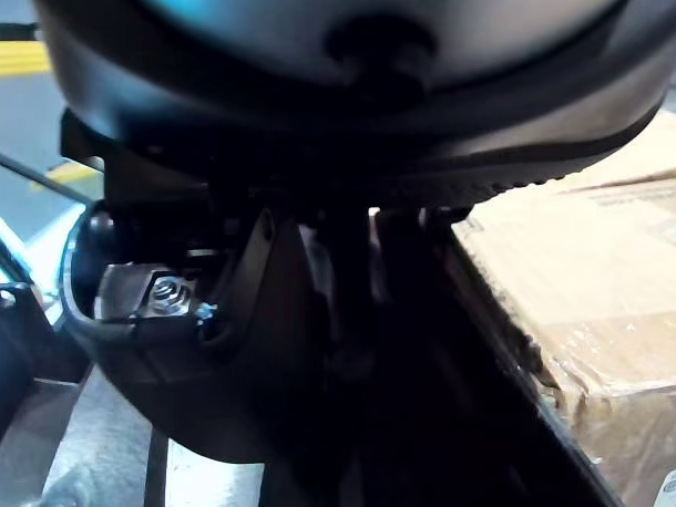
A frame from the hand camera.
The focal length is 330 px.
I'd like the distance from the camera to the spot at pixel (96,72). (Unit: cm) 4.7 cm
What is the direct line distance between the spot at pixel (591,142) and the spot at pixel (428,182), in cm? 2.8 cm
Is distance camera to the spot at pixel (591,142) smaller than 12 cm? yep
